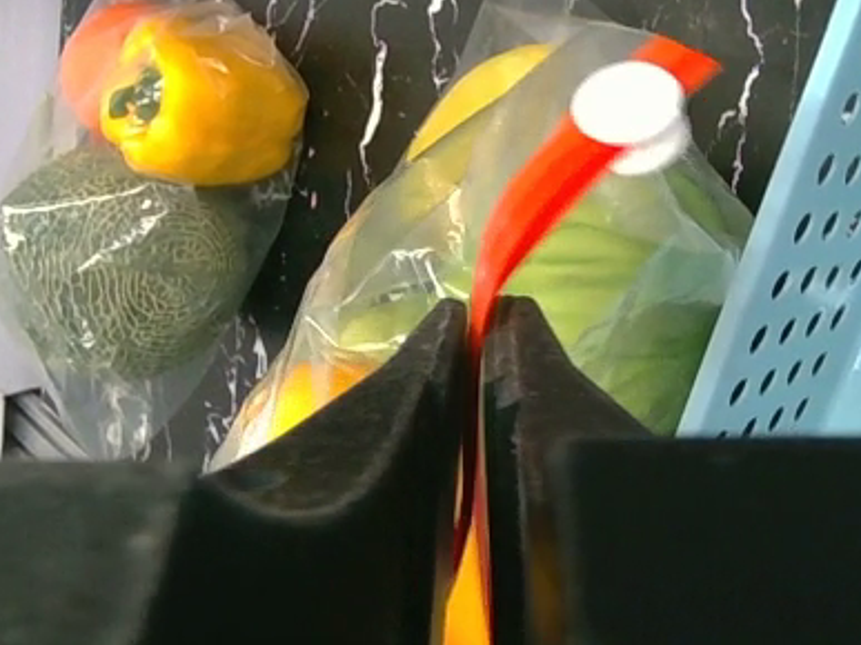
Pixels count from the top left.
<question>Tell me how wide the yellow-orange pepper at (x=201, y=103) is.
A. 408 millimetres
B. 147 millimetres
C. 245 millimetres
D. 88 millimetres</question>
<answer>D</answer>
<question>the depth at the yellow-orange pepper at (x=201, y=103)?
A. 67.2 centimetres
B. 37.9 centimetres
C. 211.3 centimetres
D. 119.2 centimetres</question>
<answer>B</answer>
